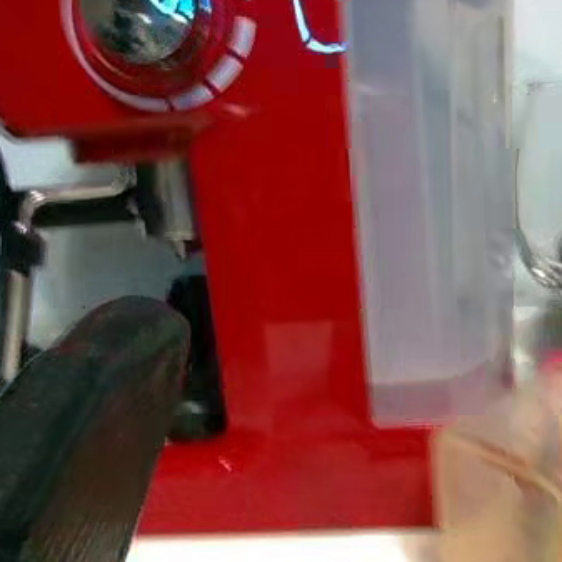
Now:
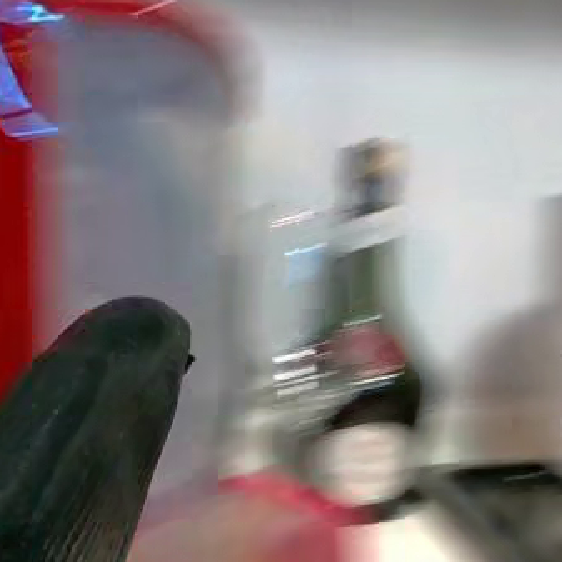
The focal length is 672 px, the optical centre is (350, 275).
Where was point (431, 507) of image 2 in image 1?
out of view
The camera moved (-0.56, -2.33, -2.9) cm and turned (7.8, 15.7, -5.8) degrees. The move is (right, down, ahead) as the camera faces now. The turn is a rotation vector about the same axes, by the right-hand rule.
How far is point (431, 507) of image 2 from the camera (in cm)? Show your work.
In image 1: out of view, so can't triangulate
Depth ≈ 46.1 cm
